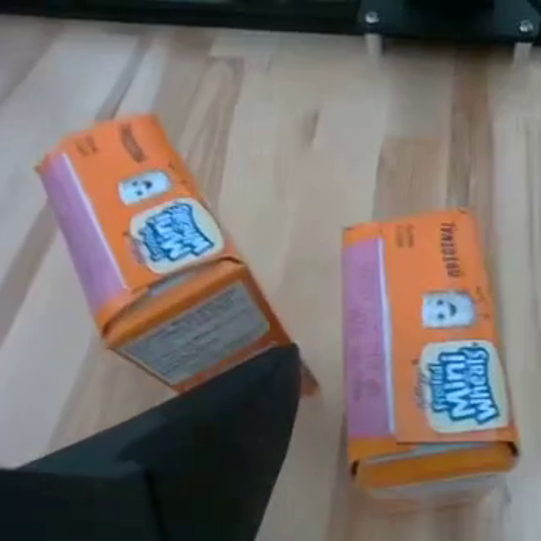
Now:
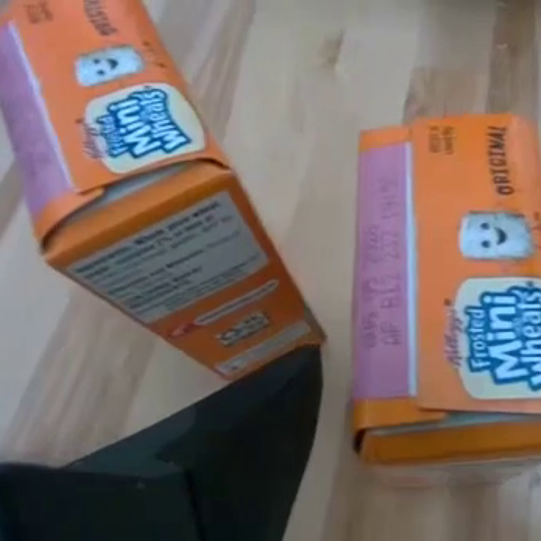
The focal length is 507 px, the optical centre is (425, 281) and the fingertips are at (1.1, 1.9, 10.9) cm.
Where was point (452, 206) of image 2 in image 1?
[415, 288]
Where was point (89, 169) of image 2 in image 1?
[137, 271]
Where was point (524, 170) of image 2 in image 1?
[469, 257]
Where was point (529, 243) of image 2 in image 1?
[473, 313]
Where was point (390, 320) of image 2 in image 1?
[372, 377]
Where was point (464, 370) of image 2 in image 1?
[429, 412]
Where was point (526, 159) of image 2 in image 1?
[470, 249]
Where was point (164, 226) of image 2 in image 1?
[193, 310]
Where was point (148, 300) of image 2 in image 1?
[177, 366]
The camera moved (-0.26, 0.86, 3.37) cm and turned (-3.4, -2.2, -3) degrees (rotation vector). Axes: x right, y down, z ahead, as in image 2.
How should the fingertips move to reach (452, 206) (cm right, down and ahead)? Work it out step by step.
Match in image 1: (415, 288)
Lens distortion: small
Corrected for the turn = (415, 288) rotated by (3.4, 2.2, 3) degrees = (435, 258)
Disparity in y = 258 - 206 = 52 px
Pixels from centre = 258 - 281 = -23 px
Depth = (focal length * move down - pixels from centre * move ahead) / disparity = (507 * 0.86 - (-23) * 3.37) / 52 = (436.02 - (-77.51)) / 52 = 513.53 / 52 = 9.9 cm
Right of the camera = (x - centre x) * depth / focal length = (452 - 425) * 9.9 / 507 = 0.5 cm
Down from the camera = (y - centre y) * depth / focal length = (206 - 281) * 9.9 / 507 = -1.5 cm
Offset = (right, down, depth) - fingertips = (0.5, -1.5, 9.9) - (1.1, 1.9, 10.9) = (-0.6, -3.4, -1.0) cm
Between the fingers? no
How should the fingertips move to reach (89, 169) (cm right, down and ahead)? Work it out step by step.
Match in image 1: (137, 271)
Lens distortion: small
Corrected for the turn = (137, 271) rotated by (3.4, 2.2, 3) degrees = (163, 227)
Disparity in x = 163 - 89 = 74 px
Pixels from centre = 163 - 425 = -262 px
Depth = (focal length * move right - pixels from centre * move ahead) / disparity = (507 * (-0.26) - (-262) * 3.37) / 74 = (-131.82 - (-882.94)) / 74 = 751.12 / 74 = 10.2 cm
Right of the camera = (x - centre x) * depth / focal length = (89 - 425) * 10.2 / 507 = -6.8 cm
Down from the camera = (y - centre y) * depth / focal length = (169 - 281) * 10.2 / 507 = -2.3 cm
Offset = (right, down, depth) - fingertips = (-6.8, -2.3, 10.2) - (1.1, 1.9, 10.9) = (-7.9, -4.2, -0.7) cm
Between the fingers? no
